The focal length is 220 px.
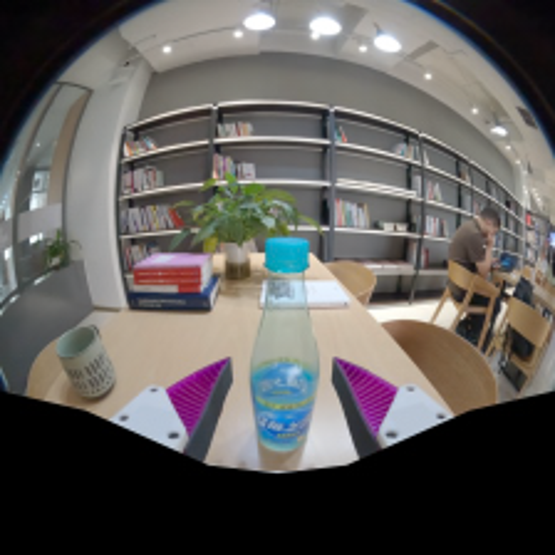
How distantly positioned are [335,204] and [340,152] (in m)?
0.626

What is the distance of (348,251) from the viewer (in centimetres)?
232.4

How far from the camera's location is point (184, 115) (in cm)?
157.3

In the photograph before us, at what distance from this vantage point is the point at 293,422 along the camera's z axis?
0.164 meters

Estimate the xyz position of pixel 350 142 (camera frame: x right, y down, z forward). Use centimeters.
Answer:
(78.4, -145.8, 192.4)

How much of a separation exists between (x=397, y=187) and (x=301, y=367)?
103.31 inches

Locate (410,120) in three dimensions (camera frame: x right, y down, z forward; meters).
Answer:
(1.742, -2.071, 1.833)

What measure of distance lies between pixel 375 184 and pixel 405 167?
2.417ft

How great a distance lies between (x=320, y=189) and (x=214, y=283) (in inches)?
73.47

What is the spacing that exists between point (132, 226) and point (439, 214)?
3.730m

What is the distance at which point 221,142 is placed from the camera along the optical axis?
163.8 centimetres

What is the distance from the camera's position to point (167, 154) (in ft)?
5.889

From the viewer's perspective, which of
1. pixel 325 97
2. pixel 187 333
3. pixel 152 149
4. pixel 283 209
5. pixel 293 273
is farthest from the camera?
pixel 325 97

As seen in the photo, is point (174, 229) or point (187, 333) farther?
point (174, 229)

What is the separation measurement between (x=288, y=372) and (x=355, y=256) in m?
2.382

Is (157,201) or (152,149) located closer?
(152,149)

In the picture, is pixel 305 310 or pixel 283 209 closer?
pixel 305 310

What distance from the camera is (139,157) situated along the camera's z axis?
5.199ft

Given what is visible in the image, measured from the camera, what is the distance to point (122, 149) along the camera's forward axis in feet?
4.975

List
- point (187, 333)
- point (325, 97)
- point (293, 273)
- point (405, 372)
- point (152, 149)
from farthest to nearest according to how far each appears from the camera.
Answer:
point (325, 97)
point (152, 149)
point (187, 333)
point (405, 372)
point (293, 273)

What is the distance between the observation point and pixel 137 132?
1.659 m

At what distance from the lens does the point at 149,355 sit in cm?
33.9

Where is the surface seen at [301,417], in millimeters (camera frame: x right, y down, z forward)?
(21, 127, 165)
